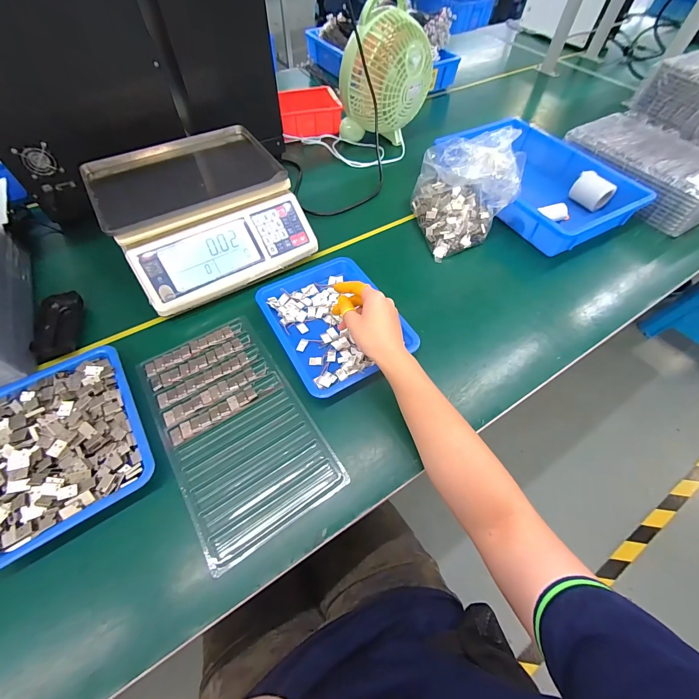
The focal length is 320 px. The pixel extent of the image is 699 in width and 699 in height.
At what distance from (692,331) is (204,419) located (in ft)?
5.950

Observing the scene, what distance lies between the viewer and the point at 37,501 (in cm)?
34.4

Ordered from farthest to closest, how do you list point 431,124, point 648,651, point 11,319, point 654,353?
point 654,353 > point 431,124 > point 11,319 > point 648,651

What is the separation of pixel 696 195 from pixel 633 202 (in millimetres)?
104

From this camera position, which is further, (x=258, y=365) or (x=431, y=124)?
(x=431, y=124)

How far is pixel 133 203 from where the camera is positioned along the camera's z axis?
1.716 feet

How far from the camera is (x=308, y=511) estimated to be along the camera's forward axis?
0.365 meters

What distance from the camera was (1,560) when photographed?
31.9 centimetres

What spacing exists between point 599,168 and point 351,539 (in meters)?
0.857

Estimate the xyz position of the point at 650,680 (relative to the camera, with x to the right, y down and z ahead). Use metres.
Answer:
(0.170, 0.188, 0.184)

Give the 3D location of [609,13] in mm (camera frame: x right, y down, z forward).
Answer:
(857, -1108, 1069)

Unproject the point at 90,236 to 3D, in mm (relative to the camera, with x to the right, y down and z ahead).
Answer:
(-491, -215, 615)

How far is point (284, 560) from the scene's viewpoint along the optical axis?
34.1 cm

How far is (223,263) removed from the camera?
51.4cm

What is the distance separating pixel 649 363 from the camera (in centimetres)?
133.1

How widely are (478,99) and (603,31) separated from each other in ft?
1.669

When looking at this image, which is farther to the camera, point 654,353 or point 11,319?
point 654,353

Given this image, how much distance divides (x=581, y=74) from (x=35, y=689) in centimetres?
204.1

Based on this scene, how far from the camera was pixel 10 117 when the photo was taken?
47.9 centimetres

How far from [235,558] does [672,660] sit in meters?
0.346

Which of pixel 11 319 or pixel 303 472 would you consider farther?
pixel 11 319

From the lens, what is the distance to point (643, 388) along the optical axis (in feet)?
4.231

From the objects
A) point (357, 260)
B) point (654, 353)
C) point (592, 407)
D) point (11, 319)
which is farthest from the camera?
point (654, 353)
